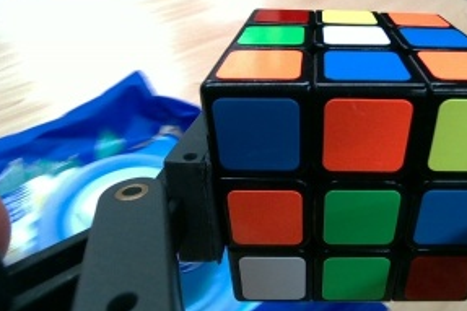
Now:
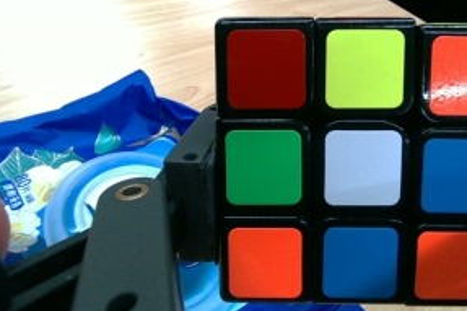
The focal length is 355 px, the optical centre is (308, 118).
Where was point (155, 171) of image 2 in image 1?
[155, 172]
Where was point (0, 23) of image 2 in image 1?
[13, 42]
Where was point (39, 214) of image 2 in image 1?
[37, 223]
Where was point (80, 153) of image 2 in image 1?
[83, 160]
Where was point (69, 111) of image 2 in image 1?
[69, 119]
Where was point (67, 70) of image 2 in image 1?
[75, 80]
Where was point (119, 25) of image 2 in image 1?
[125, 30]
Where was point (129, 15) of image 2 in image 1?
[135, 19]
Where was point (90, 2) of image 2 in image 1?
[97, 11]
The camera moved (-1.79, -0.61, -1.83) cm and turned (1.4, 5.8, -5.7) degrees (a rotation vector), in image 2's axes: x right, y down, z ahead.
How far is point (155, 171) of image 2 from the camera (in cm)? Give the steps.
In image 1: (155, 172)
Lens distortion: small
With the camera's turn undone = (155, 172) rotated by (-1.4, -5.8, 5.7) degrees = (104, 166)
Shift in x = 104 − 155 = -51 px
Pixels from centre = 104 − 308 = -204 px
Depth = (focal length × move right − pixels from centre × move ahead) / shift = (355 × (-1.79) − (-204) × (-1.83)) / (-51) = (-635.45 − 373.32) / (-51) = -1008.77 / (-51) = 19.8 cm
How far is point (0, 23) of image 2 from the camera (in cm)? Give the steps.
In image 1: (13, 42)
Lens distortion: small
With the camera's turn undone = (13, 42) rotated by (-1.4, -5.8, 5.7) degrees = (-41, 11)
Shift in x = -41 − 0 = -41 px
Pixels from centre = -41 − 308 = -349 px
Depth = (focal length × move right − pixels from centre × move ahead) / shift = (355 × (-1.79) − (-349) × (-1.83)) / (-41) = (-635.45 − 638.67) / (-41) = -1274.12 / (-41) = 31.1 cm
